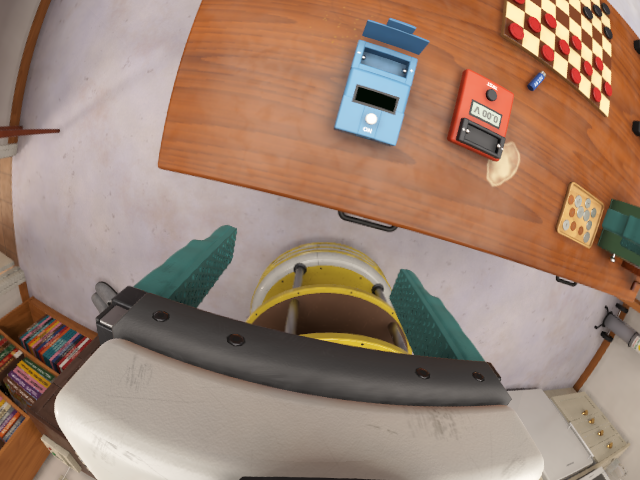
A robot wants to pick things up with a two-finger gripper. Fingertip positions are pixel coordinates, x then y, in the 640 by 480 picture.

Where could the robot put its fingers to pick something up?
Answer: [[528, 72], [540, 89]]

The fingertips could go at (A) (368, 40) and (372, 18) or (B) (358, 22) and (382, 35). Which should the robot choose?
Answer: A

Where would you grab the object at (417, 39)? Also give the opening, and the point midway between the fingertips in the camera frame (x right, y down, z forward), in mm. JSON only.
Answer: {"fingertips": [[359, 25], [429, 48]], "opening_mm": 89, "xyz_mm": [89, -242, 267]}

